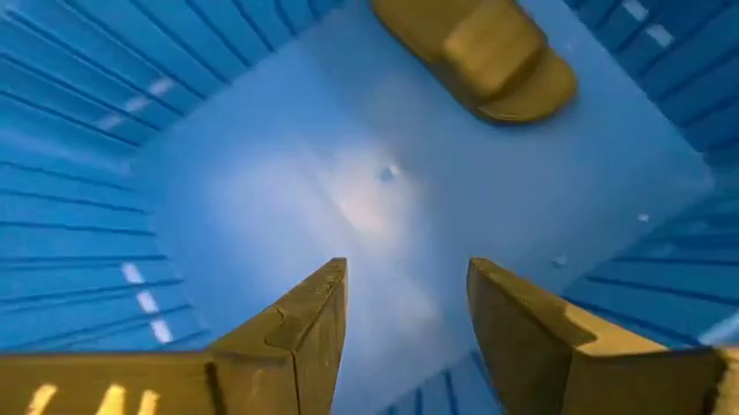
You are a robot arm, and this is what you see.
**Camera-to-black rubber slide at x=485, y=58 range?**
approx. 32.7 cm

**Estimate the distance that separates point x=229, y=316 and point x=240, y=288.**
approx. 3.0 cm

**Are the camera and point x=717, y=153 more than 16 cm apart? Answer yes or no.**
yes

**How far does point x=538, y=136 lie from the point of view of this shot?**
approx. 35.6 cm

**Give me the depth of point x=229, y=316.**
approx. 37.5 cm

**Along the viewing direction, how far away is point x=240, y=288?**
approx. 37.6 cm

**How far would I have to move to get from the black rubber slide at x=485, y=58 to point x=688, y=82 in a straight line?**
approx. 16.4 cm

**50 cm — is point x=613, y=151 closer than that to the camera? Answer yes or no.**
yes

